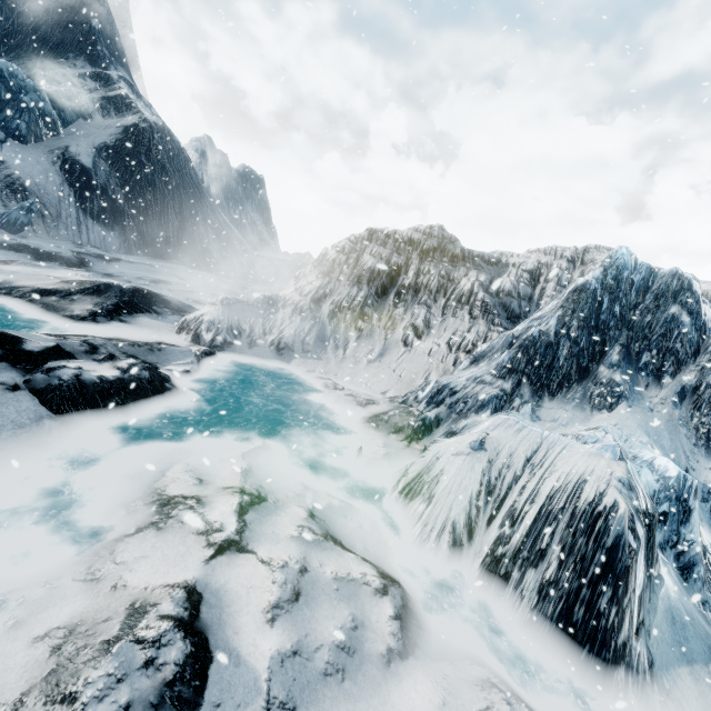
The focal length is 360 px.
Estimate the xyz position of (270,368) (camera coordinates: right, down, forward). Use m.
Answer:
(-2.24, 0.34, 9.35)

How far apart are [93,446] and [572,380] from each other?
340 inches

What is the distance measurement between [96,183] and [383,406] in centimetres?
2730

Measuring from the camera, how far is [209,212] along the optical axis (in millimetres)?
31078

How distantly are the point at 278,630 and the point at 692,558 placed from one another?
4.85m

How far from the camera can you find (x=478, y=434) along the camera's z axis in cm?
503

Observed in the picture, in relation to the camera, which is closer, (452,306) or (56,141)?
(452,306)

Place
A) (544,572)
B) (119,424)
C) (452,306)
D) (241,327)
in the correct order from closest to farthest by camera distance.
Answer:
(544,572) < (119,424) < (241,327) < (452,306)

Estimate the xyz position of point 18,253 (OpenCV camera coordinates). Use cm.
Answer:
(-1371, -413, 1445)

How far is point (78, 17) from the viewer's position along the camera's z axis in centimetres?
3419

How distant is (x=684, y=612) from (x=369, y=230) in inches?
479

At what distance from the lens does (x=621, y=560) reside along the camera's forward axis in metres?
3.43

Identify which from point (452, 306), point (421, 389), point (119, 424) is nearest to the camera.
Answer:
point (119, 424)

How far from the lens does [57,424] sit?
458 cm

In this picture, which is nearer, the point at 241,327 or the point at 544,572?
the point at 544,572

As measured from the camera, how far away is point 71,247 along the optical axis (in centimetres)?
1928

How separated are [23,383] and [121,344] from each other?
8.39ft

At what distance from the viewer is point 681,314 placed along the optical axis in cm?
852

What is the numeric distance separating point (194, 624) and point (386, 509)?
2868 millimetres

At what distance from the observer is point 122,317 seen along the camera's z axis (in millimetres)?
9711

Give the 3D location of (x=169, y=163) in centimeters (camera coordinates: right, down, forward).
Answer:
(-1473, -1517, 2814)

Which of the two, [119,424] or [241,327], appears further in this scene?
[241,327]

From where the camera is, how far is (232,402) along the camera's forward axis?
709 cm
